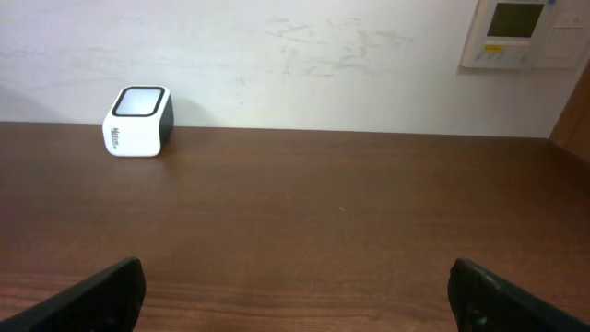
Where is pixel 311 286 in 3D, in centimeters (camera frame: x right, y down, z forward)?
(1.8, 11.8, 29.1)

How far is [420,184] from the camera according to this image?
18.29 inches

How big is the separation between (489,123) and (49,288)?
775 millimetres

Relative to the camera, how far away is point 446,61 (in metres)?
0.576

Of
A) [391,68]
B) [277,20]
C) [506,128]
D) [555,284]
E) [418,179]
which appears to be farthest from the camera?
[506,128]

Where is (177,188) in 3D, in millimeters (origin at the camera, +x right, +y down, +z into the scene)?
(-164, 34, 427)

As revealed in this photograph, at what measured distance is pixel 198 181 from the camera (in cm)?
44.6

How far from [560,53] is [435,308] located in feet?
1.943

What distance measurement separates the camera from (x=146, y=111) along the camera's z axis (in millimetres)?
502

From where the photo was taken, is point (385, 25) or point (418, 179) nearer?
point (418, 179)

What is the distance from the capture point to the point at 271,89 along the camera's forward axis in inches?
23.48

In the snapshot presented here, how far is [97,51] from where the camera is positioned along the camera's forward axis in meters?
0.553

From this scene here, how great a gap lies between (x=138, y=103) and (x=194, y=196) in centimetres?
22.3

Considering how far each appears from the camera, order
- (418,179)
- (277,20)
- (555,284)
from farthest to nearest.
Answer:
(277,20)
(418,179)
(555,284)

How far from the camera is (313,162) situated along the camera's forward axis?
51.0 centimetres

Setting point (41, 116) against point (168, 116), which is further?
point (41, 116)

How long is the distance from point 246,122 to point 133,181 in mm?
261

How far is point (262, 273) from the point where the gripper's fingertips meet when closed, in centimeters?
22.2

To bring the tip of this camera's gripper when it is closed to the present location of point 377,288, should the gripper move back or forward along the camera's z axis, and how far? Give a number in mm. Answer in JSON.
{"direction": "forward", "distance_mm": 197}

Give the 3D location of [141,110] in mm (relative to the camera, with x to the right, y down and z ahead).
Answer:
(-255, -92, 503)

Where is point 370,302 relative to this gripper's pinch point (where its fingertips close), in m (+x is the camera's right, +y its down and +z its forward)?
(0.073, 0.093, 0.183)

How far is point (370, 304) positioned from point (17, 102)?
75.1 centimetres

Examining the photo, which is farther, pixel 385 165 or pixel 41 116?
pixel 41 116

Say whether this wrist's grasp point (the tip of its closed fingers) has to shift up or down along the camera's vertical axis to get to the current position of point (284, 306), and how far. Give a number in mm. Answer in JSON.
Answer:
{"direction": "down", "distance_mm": 94}

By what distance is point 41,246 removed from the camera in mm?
321

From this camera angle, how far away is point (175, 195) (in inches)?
16.27

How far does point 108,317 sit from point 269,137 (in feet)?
1.717
